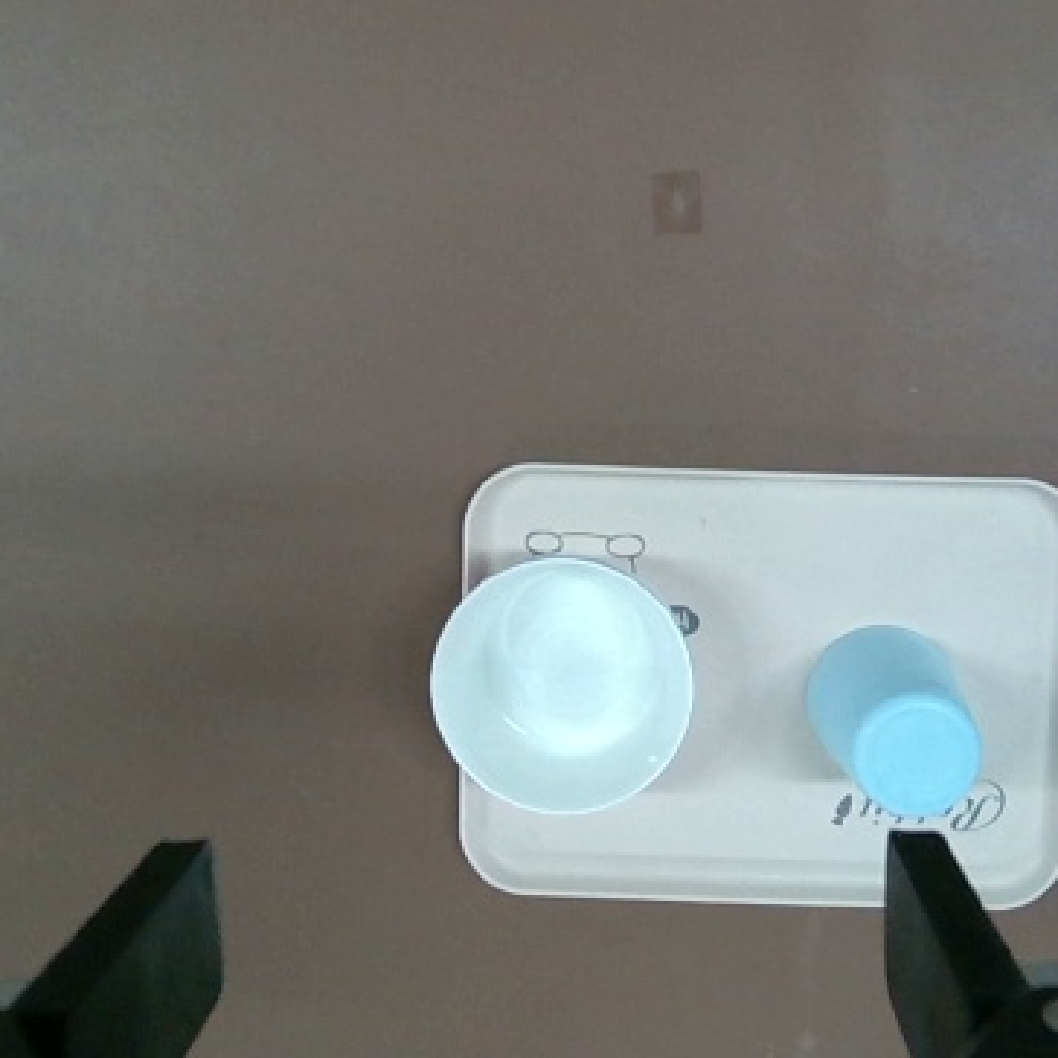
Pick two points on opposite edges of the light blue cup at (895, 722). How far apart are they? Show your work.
Physical size ≈ 6.2 cm
Opposite edges: (830, 748), (960, 697)
Size in the image = sqrt((960 - 830)^2 + (748 - 697)^2) = 140 px
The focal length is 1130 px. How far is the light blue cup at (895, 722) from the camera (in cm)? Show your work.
Distance from the camera = focal length * physical size / size in the image = 1130 * 6.2 / 140 = 50.0 cm
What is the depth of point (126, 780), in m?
0.576
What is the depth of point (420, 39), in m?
0.543
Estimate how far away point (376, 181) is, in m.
0.549
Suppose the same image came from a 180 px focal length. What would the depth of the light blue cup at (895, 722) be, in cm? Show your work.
Distance from the camera = focal length * physical size / size in the image = 180 * 6.2 / 140 = 8.0 cm
